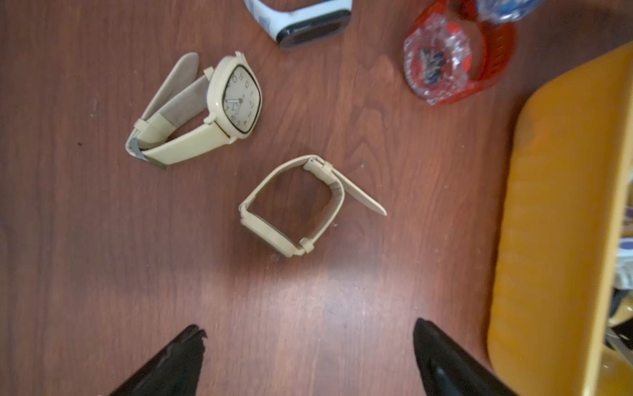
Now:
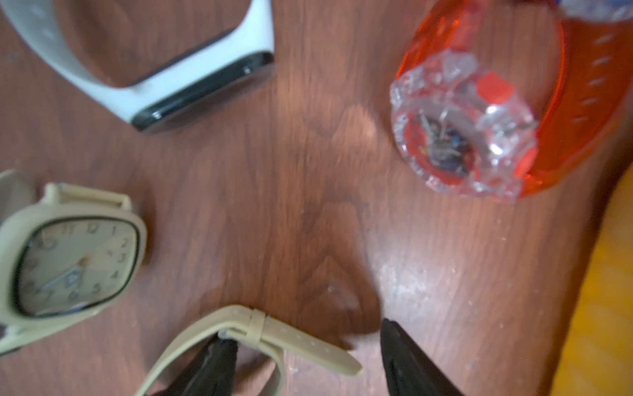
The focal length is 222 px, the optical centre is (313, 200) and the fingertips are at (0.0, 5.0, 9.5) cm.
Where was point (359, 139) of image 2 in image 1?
[384, 73]
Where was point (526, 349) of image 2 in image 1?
[481, 227]
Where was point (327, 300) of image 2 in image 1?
[361, 173]
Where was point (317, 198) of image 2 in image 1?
[360, 104]
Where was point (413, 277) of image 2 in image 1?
[412, 164]
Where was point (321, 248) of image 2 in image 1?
[359, 137]
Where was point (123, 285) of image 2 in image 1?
[249, 129]
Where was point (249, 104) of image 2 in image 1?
[328, 43]
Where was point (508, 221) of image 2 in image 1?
[465, 135]
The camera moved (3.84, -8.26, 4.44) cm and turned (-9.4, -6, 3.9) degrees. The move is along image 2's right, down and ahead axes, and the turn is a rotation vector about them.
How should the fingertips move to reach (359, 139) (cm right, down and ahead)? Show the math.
In image 1: (384, 73)
Lens distortion: small, but non-square pixels can throw off triangulation
Estimated depth ≈ 8.0 cm
Right of the camera = (x - centre x) * depth / focal length = (359 - 313) * 8.0 / 222 = 1.7 cm
Down from the camera = (y - centre y) * depth / focal length = (139 - 200) * 8.0 / 222 = -2.2 cm
Offset = (right, down, depth) - fingertips = (1.7, -2.2, 8.0) - (0.0, 5.0, 9.5) = (1.7, -7.2, -1.5) cm
If I closed now, would that point be between the fingertips? no
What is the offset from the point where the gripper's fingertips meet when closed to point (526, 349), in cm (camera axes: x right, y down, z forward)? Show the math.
In image 1: (481, 227)
Lens distortion: small
Without the rotation = (481, 227) rotated by (9.4, 6, -3.9) degrees = (521, 178)
Disparity in y = 178 - 349 = -171 px
Pixels from centre = 178 - 200 = -22 px
Depth = (focal length * move down - pixels from centre * move ahead) / disparity = (222 * (-8.26) - (-22) * 4.44) / (-171) = (-1833.72 - (-97.68)) / (-171) = -1736.04 / (-171) = 10.2 cm
Right of the camera ≈ 9.9 cm
Down from the camera ≈ 6.5 cm
Offset = (right, down, depth) - fingertips = (9.9, 6.5, 10.2) - (0.0, 5.0, 9.5) = (9.9, 1.5, 0.7) cm
If I closed now, would that point be between the fingertips? no
